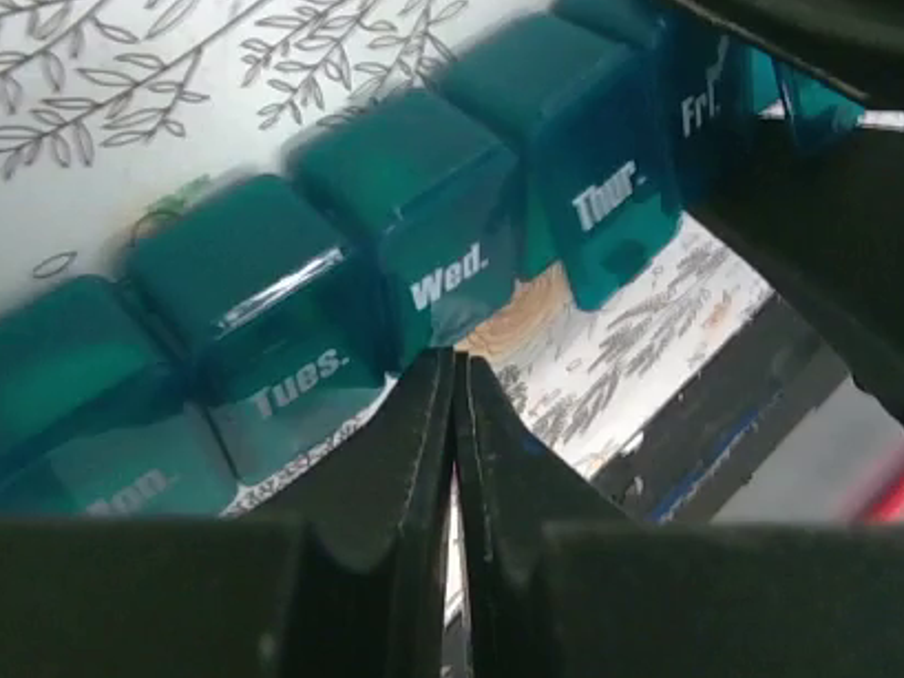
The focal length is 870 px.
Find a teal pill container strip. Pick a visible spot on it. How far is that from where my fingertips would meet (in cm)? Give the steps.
Where the fingertips would meet: pixel (449, 369), depth ≈ 14.9 cm
Teal pill container strip: pixel (261, 294), depth ≈ 11.5 cm
Forward = object depth - fingertip depth = 11.5 - 14.9 = -3.4 cm
Right of the fingertips ≈ -2.4 cm
Down from the fingertips ≈ -1.4 cm
Straight-line distance = sqrt(forward^2 + right^2 + down^2) = sqrt((-3.4)^2 + (-2.4)^2 + (-1.4)^2) = 4.4 cm
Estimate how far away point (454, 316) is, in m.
0.139
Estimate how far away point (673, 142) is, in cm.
15.4
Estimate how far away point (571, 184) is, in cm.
14.0
